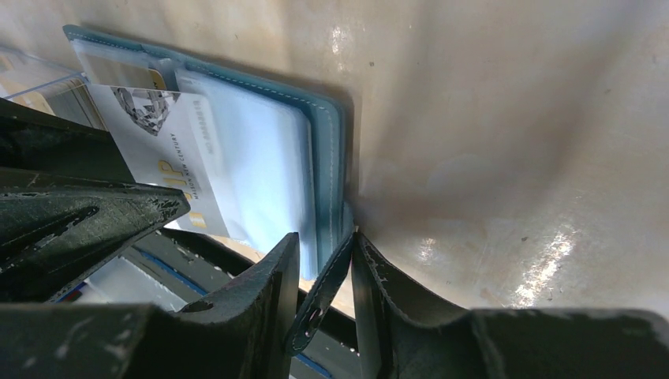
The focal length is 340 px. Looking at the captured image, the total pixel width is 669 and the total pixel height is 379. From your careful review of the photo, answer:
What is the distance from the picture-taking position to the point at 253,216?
0.549ft

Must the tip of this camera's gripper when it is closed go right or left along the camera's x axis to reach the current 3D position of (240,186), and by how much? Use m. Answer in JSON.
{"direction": "left", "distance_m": 0.039}

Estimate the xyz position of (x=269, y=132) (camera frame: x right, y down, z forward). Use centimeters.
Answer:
(-2.4, -2.2, 12.6)

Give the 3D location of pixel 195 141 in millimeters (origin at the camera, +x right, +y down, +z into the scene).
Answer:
(-60, -22, 147)

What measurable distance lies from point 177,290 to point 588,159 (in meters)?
0.385

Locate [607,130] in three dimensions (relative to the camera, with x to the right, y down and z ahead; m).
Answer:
(0.062, -0.014, 0.076)

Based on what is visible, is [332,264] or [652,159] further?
[332,264]

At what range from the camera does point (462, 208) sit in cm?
11.1

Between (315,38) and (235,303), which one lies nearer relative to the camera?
(235,303)

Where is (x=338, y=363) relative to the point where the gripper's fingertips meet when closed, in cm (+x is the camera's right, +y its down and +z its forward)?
(0.7, 10.5, 9.9)

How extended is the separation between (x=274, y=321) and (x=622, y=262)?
0.094 m

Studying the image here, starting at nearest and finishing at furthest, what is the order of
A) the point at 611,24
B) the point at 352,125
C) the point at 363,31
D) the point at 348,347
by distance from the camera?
the point at 611,24 → the point at 363,31 → the point at 352,125 → the point at 348,347

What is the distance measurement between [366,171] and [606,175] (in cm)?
6.9

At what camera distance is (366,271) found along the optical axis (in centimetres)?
9.9

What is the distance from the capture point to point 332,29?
9.8 cm

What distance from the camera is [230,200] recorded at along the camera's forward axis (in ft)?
0.550

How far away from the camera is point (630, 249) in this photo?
0.089 metres

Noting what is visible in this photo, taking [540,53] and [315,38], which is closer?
[540,53]

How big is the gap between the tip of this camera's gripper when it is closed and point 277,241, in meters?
0.033

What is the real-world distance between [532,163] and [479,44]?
0.034 metres

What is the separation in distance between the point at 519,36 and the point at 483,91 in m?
0.015

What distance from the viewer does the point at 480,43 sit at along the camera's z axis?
8.0 centimetres

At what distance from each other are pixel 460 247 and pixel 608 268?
0.042 meters

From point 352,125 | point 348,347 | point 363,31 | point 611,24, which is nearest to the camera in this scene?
point 611,24

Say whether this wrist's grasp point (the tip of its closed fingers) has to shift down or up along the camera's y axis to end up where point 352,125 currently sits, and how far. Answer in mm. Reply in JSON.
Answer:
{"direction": "up", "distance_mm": 43}

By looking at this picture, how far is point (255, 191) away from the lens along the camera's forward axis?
6.01 inches

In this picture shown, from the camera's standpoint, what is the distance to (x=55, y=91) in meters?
0.186
